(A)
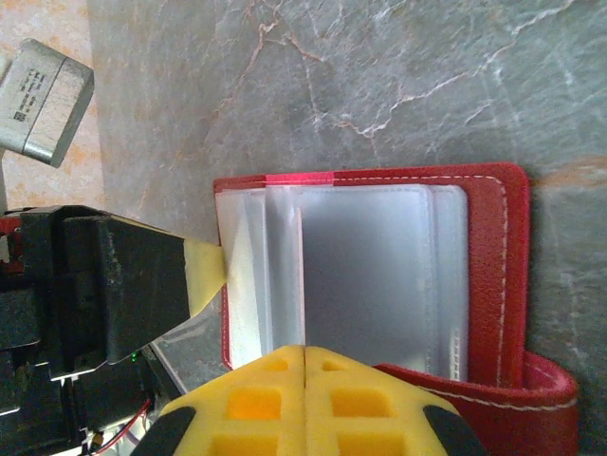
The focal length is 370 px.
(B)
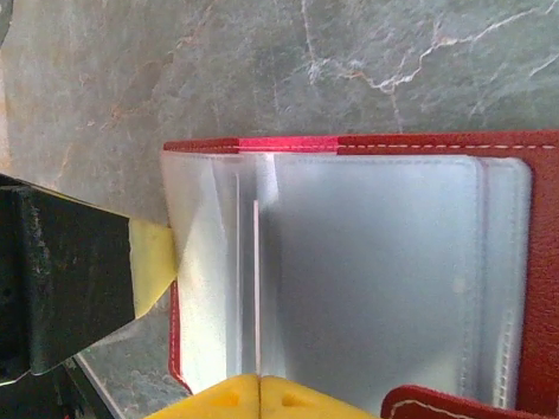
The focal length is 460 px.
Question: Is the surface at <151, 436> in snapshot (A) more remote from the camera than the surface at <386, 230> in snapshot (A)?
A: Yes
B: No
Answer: B: No

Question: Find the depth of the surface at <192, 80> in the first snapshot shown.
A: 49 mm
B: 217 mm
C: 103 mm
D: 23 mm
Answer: B: 217 mm

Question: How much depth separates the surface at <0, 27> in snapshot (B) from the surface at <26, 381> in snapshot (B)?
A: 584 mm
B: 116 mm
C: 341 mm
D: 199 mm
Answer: D: 199 mm

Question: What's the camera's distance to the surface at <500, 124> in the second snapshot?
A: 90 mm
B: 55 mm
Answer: A: 90 mm

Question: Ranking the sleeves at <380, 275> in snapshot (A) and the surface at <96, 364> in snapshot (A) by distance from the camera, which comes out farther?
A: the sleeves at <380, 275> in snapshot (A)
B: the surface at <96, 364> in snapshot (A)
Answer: B: the surface at <96, 364> in snapshot (A)

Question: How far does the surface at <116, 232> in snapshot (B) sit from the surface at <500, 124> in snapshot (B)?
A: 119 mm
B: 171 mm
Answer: A: 119 mm

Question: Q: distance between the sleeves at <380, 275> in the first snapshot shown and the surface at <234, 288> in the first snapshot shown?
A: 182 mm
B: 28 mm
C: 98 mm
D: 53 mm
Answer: C: 98 mm

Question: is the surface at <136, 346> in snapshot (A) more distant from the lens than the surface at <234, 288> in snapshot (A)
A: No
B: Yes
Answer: A: No

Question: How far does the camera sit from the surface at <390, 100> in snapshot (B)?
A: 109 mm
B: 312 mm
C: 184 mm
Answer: A: 109 mm

